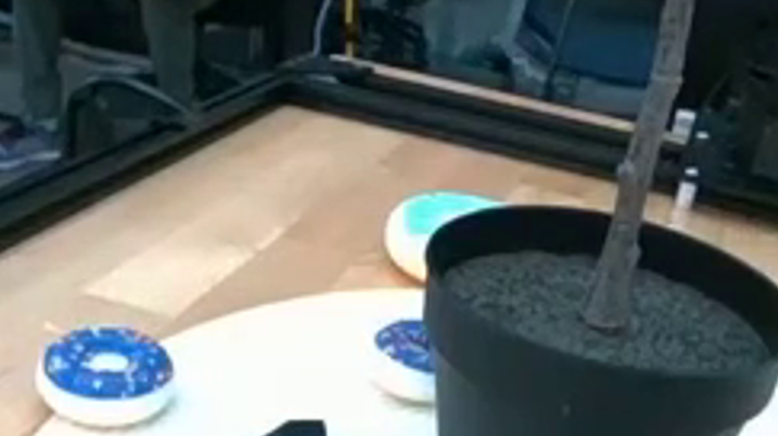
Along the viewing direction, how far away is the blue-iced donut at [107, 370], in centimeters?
About 38.8 cm from the camera.
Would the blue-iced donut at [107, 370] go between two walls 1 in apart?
no
